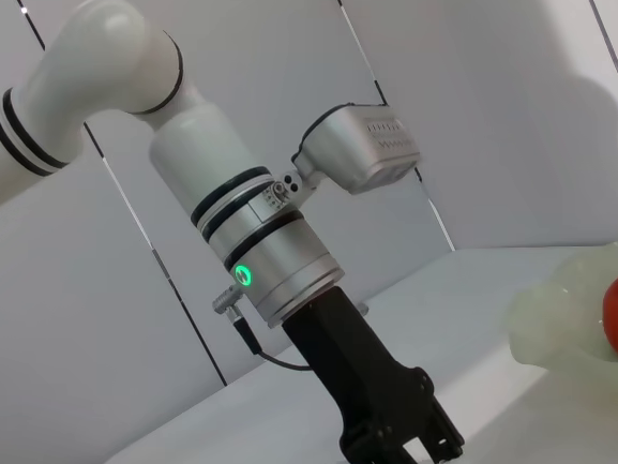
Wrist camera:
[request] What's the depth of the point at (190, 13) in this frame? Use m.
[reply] Roughly 0.881 meters.
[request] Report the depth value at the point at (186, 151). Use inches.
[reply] About 14.5 inches from the camera.
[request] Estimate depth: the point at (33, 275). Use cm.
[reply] 82.9 centimeters.
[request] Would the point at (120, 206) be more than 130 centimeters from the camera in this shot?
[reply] nope
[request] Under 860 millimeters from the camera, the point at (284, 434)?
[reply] yep
